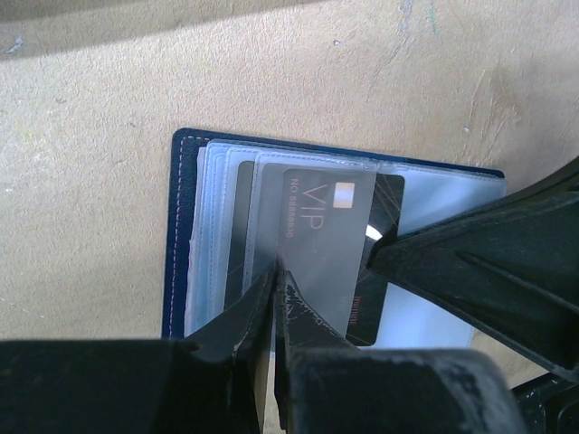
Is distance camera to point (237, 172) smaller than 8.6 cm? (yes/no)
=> no
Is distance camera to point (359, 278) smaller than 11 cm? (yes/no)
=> no
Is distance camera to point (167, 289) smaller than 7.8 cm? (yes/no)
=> no
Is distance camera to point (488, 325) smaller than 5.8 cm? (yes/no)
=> no
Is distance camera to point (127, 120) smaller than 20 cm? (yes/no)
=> yes
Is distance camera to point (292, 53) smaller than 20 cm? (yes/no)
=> yes
